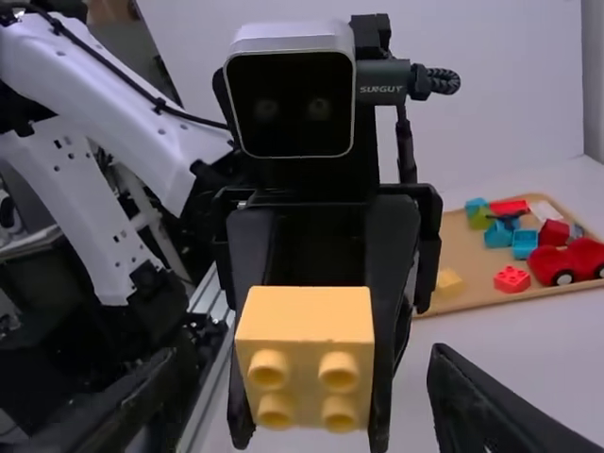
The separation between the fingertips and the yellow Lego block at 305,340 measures 1.6 cm.
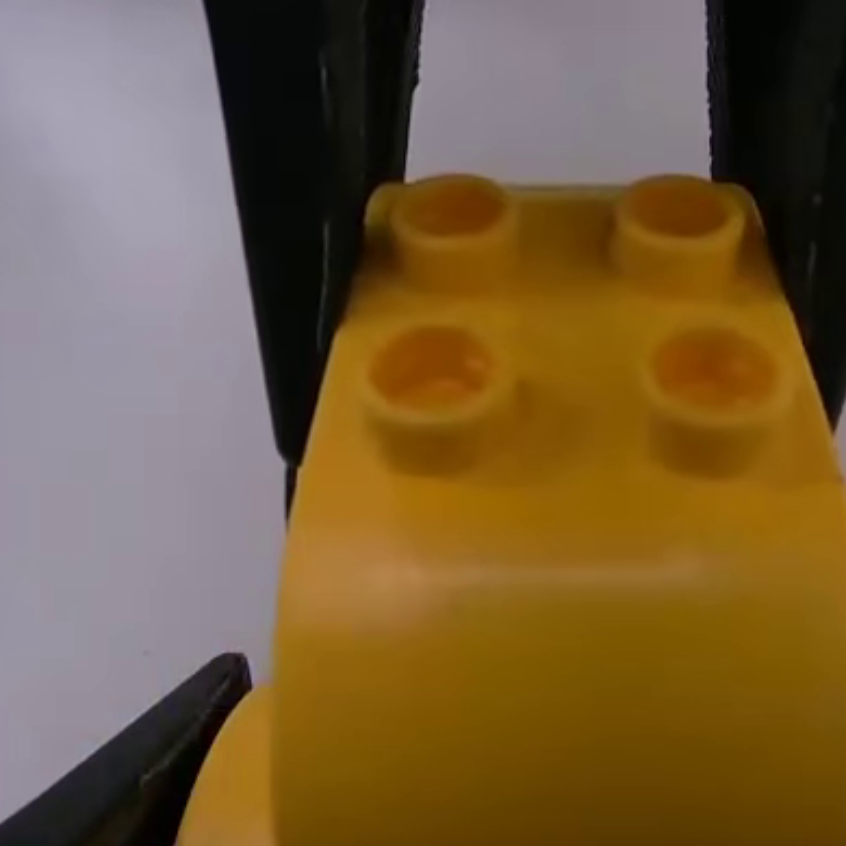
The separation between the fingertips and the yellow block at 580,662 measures 5.4 cm.
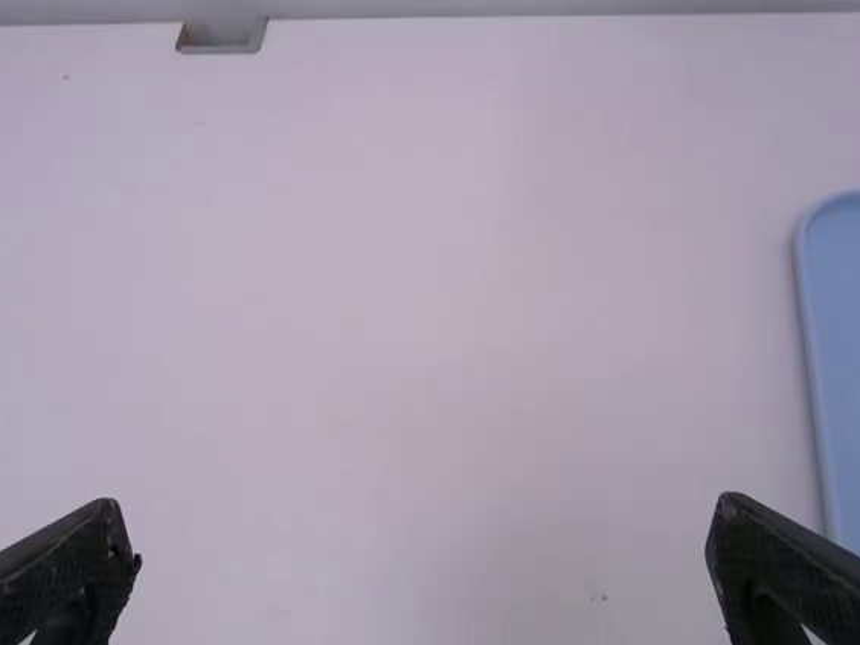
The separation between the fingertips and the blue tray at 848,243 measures 31.3 cm.
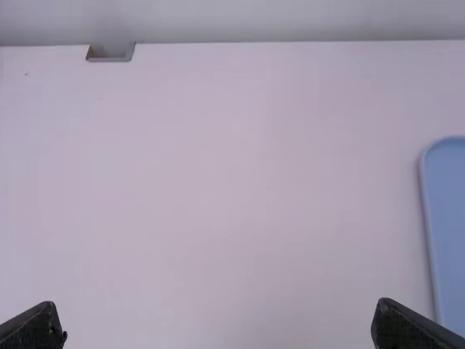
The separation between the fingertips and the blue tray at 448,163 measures 31.3 cm.
